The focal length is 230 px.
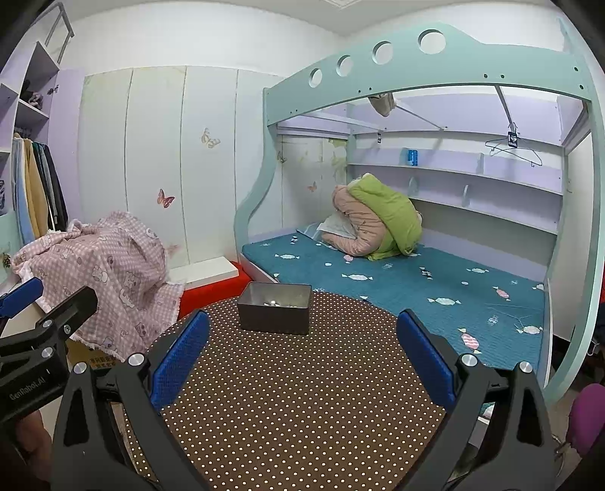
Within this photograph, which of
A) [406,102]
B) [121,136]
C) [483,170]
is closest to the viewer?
[121,136]

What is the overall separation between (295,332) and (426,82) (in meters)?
0.90

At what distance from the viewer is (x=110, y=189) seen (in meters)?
1.09

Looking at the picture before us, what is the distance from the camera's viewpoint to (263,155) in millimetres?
1672

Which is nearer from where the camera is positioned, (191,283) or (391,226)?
(191,283)

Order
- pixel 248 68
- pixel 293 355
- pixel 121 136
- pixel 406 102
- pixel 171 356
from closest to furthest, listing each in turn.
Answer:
pixel 171 356, pixel 293 355, pixel 121 136, pixel 248 68, pixel 406 102

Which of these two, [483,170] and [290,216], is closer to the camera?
[483,170]

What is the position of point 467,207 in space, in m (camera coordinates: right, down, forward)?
(1.124, -0.265, 1.286)

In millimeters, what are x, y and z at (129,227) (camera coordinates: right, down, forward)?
(-941, -99, 1015)

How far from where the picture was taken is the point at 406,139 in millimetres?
1643

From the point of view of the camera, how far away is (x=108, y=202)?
1102mm

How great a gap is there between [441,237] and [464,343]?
3.609 feet

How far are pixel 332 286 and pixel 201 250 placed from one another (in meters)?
1.00

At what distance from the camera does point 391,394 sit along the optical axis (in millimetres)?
290

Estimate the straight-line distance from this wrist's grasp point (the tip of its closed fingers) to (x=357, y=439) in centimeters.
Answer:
25.0

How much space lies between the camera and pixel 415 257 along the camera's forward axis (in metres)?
1.50

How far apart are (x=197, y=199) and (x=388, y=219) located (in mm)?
1291

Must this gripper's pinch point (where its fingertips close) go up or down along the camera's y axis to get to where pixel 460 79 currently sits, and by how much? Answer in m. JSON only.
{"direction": "up", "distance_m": 0.590}

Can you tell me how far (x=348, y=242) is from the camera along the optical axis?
5.138ft

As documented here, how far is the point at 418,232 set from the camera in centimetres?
145.0

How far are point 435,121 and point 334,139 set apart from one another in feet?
3.11

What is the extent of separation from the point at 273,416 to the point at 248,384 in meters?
0.07

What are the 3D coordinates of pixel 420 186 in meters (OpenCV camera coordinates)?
(0.913, -0.460, 1.607)

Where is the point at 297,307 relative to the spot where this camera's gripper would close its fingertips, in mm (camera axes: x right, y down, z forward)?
(-11, 78, 299)

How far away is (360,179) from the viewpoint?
5.165 ft

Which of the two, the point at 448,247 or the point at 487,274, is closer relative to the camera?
the point at 487,274

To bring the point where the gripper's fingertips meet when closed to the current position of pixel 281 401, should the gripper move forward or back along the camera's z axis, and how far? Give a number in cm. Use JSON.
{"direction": "forward", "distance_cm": 16.4}
